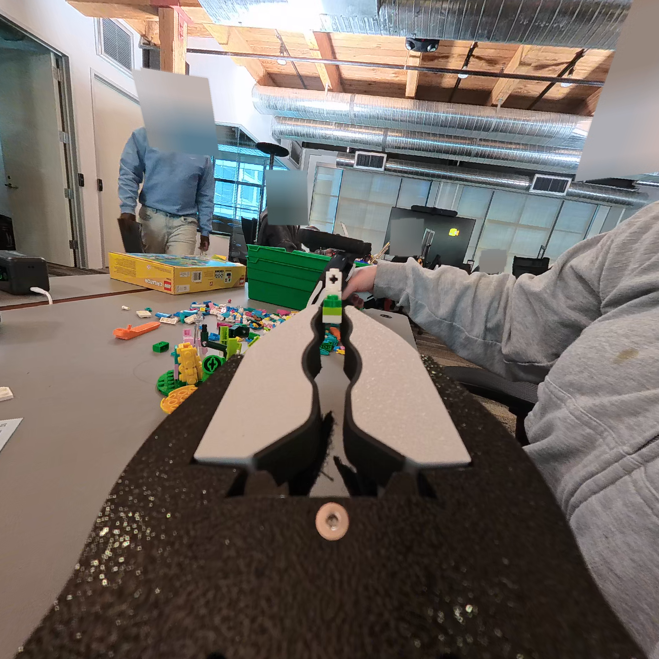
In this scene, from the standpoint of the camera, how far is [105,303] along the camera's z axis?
47.2 centimetres

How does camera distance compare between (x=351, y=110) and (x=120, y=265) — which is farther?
(x=351, y=110)

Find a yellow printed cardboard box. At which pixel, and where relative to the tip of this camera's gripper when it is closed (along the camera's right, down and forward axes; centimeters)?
(171, 273), offset (-33.7, -11.1, 44.5)

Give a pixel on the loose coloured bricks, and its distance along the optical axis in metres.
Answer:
(228, 315), 0.499 metres

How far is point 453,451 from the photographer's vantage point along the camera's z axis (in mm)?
65

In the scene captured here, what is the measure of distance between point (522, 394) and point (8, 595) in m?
0.545

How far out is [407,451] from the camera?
2.57 inches

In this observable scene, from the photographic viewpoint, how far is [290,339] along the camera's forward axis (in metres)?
0.103

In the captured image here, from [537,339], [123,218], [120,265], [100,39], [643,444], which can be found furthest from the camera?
[100,39]

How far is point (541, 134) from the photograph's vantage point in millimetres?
3852

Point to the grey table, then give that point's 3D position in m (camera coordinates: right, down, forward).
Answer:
(64, 374), at (-0.251, 0.043, 0.262)

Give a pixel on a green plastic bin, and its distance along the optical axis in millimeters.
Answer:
(281,274), 645 millimeters

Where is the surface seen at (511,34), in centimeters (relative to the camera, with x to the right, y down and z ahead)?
(138.1, -223.8, 209.8)

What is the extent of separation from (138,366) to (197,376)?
0.121 metres

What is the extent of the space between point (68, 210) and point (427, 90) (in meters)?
5.317

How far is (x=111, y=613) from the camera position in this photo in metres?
0.040

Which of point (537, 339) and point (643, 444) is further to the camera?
point (537, 339)

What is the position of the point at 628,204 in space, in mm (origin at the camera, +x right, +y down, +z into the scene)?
(5263, -2201, 4865)

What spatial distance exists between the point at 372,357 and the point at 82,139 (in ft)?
16.777

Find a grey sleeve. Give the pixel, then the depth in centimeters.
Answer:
(463, 307), 45.1 centimeters

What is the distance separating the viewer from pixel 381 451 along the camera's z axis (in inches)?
2.61

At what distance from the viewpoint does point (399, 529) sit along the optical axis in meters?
0.048
